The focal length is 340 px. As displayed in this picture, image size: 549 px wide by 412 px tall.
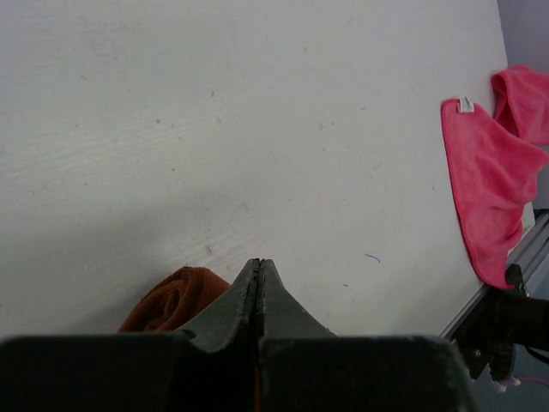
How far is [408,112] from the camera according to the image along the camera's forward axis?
0.369 meters

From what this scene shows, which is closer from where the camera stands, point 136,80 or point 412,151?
point 136,80

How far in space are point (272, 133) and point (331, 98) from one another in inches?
3.02

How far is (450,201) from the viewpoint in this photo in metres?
0.417

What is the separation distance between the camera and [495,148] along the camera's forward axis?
46.9 cm

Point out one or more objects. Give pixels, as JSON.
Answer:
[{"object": "brown towel", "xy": [176, 299]}]

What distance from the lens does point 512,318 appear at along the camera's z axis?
1.396ft

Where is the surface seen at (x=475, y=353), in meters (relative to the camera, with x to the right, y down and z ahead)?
(0.244, 0.180, 0.412)

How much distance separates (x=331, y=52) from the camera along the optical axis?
30.1cm

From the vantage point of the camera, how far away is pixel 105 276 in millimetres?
185

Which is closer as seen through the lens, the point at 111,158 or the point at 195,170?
the point at 111,158

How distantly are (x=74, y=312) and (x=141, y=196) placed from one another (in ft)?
0.235

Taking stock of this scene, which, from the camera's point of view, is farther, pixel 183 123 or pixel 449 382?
pixel 183 123

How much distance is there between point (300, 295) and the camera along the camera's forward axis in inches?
10.54

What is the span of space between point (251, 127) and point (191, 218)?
81 millimetres

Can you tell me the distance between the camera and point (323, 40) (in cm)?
29.5

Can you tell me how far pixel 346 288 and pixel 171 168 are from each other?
0.605 feet

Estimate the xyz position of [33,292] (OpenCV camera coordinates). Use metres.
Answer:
(-0.124, 0.042, 0.165)
